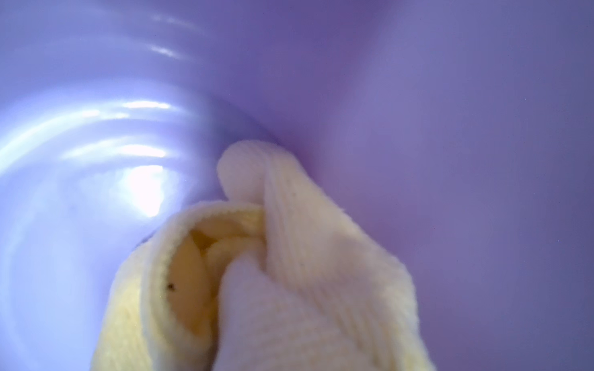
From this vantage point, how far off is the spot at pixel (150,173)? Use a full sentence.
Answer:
Along the camera's viewing axis, the spot at pixel (150,173) is 8.6cm out.
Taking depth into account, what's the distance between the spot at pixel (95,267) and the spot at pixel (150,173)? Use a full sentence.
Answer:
Measured in 3D, the distance from the spot at pixel (95,267) to the spot at pixel (150,173) is 3.8cm.
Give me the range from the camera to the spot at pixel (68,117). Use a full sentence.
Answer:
The camera sees the spot at pixel (68,117) at a depth of 7.4cm.
